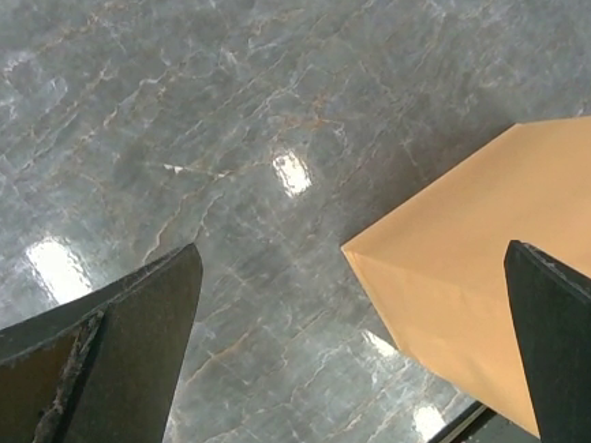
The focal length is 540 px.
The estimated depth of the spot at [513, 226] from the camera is 30.0 cm.
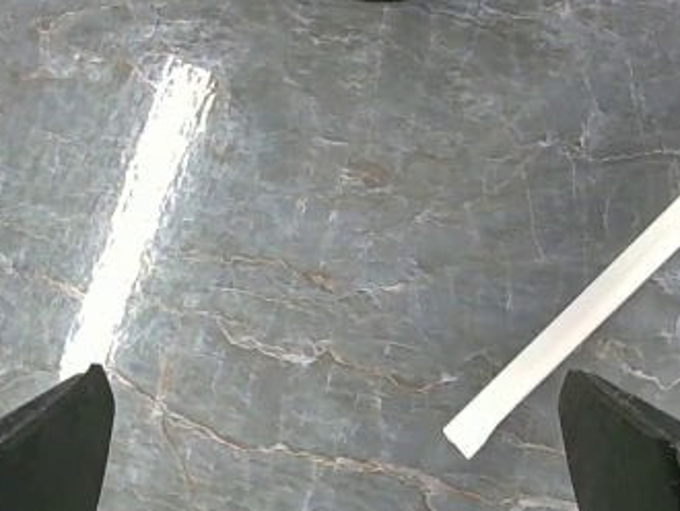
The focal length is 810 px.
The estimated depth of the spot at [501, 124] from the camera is 28.1 cm.
